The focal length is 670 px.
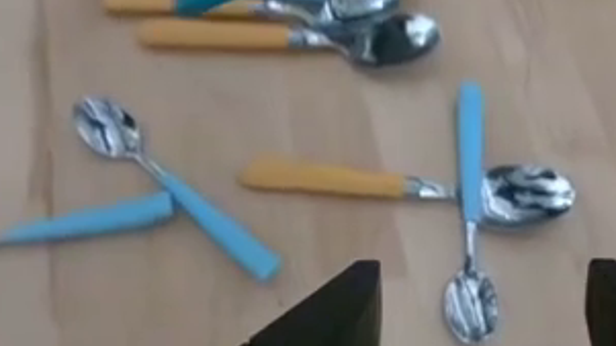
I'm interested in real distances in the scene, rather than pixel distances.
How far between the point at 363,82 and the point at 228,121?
3.38 inches

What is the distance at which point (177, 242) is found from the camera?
383 mm

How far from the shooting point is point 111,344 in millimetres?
364

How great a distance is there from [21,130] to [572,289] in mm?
333

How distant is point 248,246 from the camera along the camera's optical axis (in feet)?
1.211

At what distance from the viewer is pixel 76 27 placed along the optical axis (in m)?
0.447

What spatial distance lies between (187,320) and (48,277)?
0.263ft

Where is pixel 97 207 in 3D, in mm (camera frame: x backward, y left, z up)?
(-395, 116, -20)

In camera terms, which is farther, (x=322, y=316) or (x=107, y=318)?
(x=107, y=318)

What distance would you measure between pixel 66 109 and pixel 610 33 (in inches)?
13.74

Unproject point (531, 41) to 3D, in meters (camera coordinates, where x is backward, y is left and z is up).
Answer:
(-0.417, -0.147, 0.087)

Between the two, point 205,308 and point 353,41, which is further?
point 353,41

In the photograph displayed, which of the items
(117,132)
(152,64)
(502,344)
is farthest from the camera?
(152,64)

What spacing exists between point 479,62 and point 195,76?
0.180 metres

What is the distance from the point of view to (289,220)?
38.2cm

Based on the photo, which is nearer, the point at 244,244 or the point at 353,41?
the point at 244,244

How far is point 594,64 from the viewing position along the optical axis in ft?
1.334

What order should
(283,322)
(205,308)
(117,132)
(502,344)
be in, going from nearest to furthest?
(283,322)
(502,344)
(205,308)
(117,132)

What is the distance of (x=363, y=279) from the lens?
0.320 feet

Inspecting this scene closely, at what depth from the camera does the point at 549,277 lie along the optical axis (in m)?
0.354

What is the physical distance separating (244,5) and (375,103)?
0.108 m

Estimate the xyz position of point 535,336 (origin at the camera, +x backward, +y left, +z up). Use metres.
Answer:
(-0.342, -0.123, -0.089)

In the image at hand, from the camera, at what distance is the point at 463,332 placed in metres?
0.339
